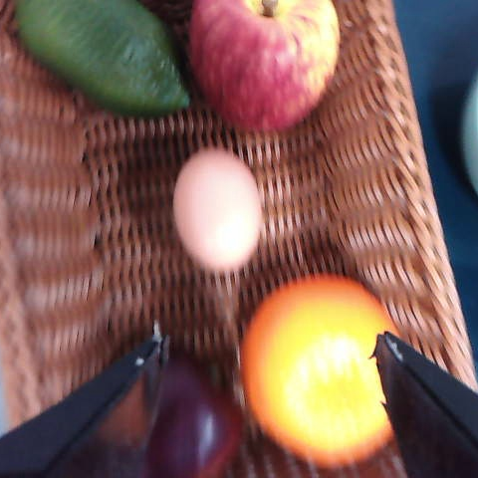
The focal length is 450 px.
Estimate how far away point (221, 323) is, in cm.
25.0
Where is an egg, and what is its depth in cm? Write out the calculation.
Location: (216, 196)
Opposite edges: (217, 149), (217, 270)
Span in the image = 270 − 149 = 121 px
Real span ≈ 6.0 cm
Depth = focal length × real span ÷ span in the image = 450 × 6.0 ÷ 121 = 22.3 cm
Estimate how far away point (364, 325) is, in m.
0.200
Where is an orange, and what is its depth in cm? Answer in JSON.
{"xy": [314, 390], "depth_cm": 19.3}
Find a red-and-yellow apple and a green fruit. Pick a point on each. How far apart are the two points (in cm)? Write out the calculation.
Red-and-yellow apple: pixel (262, 54), depth ≈ 19.1 cm
Green fruit: pixel (108, 47), depth ≈ 19.9 cm
Offset across the image ≈ 6.8 cm
Depth offset = 19.9 − 19.1 = 0.8 cm
Distance = √(offset across the image² + depth offset²) = √(6.8² + 0.8²) = 6.8 cm
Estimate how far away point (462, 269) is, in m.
0.282
